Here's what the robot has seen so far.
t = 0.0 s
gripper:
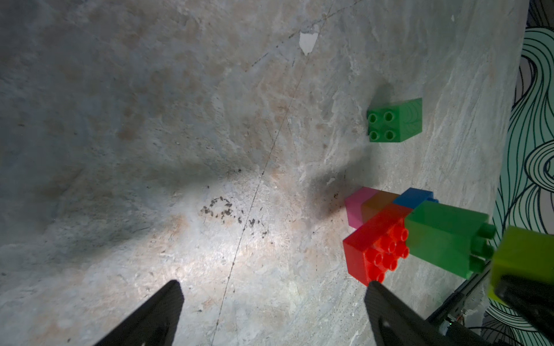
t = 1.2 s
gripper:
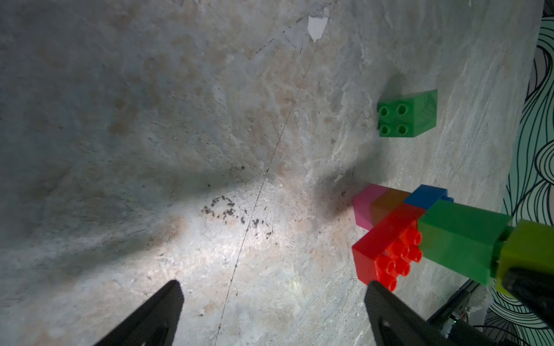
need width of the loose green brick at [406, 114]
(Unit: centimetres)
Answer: 3.3 cm, roughly.
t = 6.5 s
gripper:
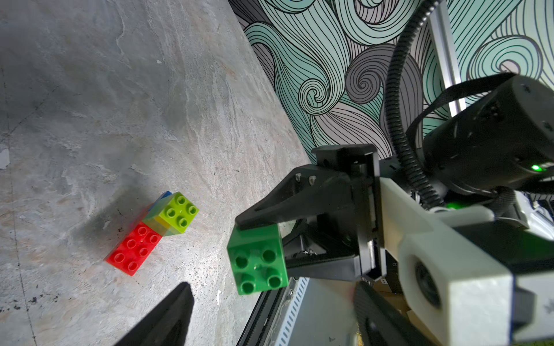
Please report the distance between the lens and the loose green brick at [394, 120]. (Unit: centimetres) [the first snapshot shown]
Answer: The depth is 18.0 cm.
